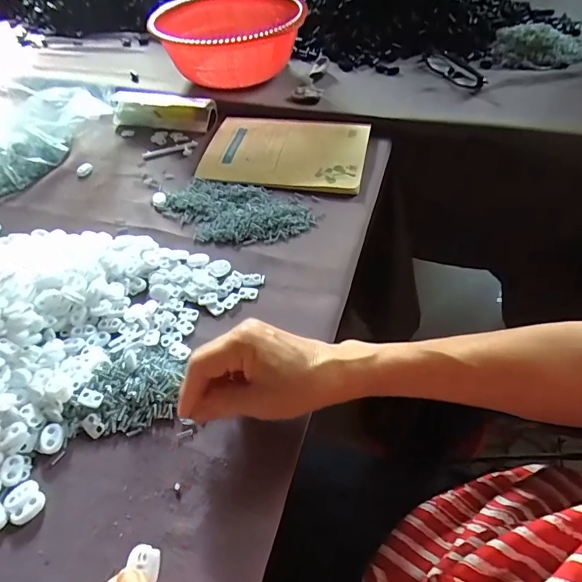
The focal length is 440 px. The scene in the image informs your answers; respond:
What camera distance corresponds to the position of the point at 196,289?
0.426 meters

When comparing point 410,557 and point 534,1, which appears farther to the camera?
point 534,1

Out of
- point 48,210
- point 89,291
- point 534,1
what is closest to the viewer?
point 89,291

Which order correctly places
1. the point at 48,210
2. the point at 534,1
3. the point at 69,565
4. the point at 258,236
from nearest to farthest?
the point at 69,565 < the point at 258,236 < the point at 48,210 < the point at 534,1

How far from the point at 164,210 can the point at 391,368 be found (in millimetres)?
345

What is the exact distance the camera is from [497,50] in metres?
0.724

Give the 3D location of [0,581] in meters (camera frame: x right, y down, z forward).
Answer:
(-0.183, 0.183, 0.277)

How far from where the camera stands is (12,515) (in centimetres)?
29.9

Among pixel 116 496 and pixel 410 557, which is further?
pixel 410 557

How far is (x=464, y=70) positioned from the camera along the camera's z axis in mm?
679

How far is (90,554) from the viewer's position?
28.5 cm

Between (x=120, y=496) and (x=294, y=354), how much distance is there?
0.160 meters

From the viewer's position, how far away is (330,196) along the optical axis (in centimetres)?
52.2

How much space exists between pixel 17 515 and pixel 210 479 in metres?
0.131

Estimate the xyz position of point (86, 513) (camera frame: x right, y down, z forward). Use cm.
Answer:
(-14.1, 15.3, 30.3)

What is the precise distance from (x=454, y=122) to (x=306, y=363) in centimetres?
45.7

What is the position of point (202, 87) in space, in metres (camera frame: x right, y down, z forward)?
(-0.141, -0.324, 0.701)

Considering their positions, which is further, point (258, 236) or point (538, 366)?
point (258, 236)

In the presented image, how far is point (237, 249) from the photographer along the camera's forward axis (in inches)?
18.44

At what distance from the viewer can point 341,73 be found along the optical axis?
0.713 m

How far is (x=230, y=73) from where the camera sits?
0.655 metres

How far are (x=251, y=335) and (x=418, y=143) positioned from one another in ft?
1.464

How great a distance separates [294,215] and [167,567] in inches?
13.75
